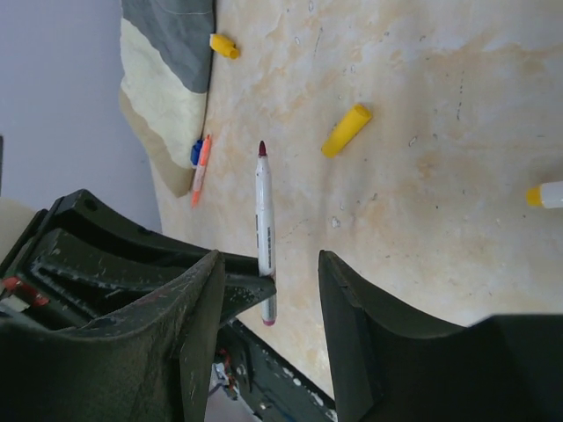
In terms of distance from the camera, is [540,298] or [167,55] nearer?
[540,298]

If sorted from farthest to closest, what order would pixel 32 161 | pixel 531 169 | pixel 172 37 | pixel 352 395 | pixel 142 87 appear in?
pixel 32 161, pixel 142 87, pixel 172 37, pixel 531 169, pixel 352 395

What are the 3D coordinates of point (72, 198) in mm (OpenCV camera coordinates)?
(-112, -8, 183)

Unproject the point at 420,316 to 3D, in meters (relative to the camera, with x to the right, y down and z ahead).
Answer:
(0.032, 0.024, 0.080)

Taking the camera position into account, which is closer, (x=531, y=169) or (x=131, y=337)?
(x=131, y=337)

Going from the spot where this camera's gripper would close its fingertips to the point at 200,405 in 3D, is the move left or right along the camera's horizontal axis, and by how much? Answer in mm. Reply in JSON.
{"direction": "left", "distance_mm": 21}

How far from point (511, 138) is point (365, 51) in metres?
0.093

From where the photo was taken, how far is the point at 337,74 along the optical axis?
0.703 ft

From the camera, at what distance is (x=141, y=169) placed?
27.95 inches

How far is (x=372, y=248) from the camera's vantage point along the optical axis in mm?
222

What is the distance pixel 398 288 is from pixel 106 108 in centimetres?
65.9

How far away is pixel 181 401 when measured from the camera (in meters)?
0.083

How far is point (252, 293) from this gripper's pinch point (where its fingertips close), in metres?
0.061

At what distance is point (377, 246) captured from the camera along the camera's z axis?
21.8cm

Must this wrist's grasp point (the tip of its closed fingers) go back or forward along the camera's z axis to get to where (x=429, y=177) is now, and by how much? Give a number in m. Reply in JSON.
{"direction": "forward", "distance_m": 0.028}

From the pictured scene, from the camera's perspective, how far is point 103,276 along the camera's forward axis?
16.2 centimetres

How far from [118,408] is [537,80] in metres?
0.167

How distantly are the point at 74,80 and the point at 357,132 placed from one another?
63.2 cm

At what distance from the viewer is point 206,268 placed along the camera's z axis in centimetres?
12.1

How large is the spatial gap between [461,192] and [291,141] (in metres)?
0.138

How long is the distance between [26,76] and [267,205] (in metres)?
0.642

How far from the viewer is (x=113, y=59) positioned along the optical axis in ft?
2.153

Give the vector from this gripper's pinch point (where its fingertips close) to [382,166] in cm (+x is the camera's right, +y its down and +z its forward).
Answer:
(6.3, -4.8, 5.2)

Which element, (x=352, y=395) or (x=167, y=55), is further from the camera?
(x=167, y=55)

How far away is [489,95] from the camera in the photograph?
14.5 cm

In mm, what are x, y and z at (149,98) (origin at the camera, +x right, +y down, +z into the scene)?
(-175, -153, 454)

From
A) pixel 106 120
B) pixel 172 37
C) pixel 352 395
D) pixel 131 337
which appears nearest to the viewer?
pixel 131 337
